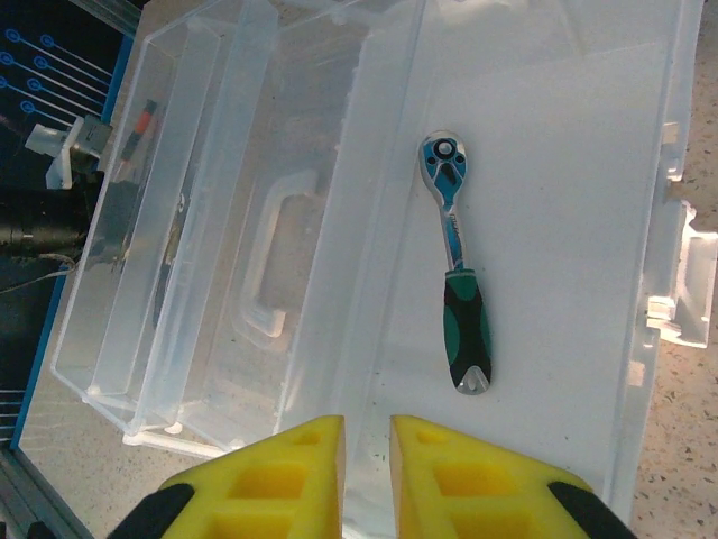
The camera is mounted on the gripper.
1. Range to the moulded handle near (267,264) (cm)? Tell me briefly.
36.1 centimetres, roughly.
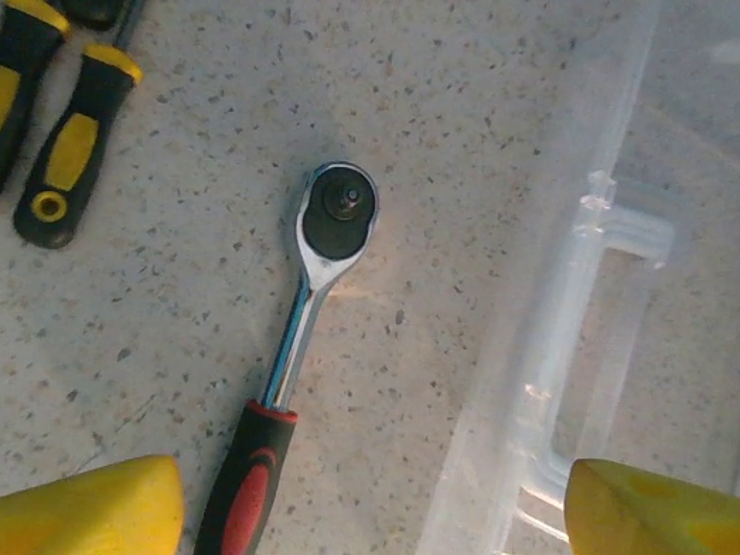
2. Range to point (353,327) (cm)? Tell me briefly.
19.7 centimetres, roughly.
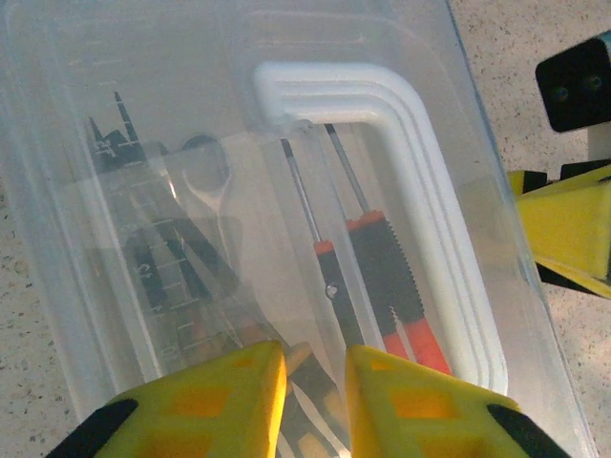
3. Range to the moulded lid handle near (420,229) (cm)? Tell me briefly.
12.0 centimetres, roughly.
